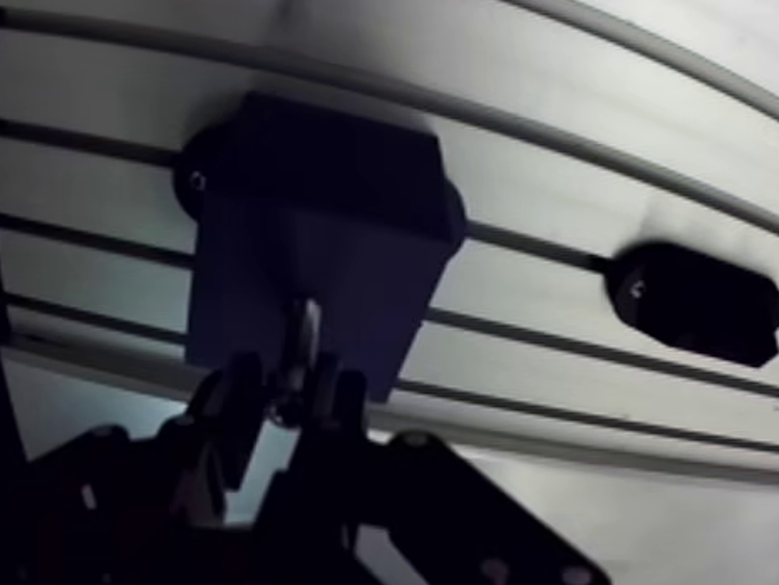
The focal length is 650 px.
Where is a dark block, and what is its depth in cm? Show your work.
Location: (330, 212)
Opposite edges: (200, 224), (440, 271)
Apparent size = sqrt((440 - 200)^2 + (271 - 224)^2) = 245 px
True size: about 7.3 cm
Distance from the camera = focal length * true size / apparent size = 650 * 7.3 / 245 = 19.4 cm
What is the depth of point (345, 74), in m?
0.225
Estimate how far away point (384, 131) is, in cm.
22.7
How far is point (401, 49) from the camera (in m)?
0.214
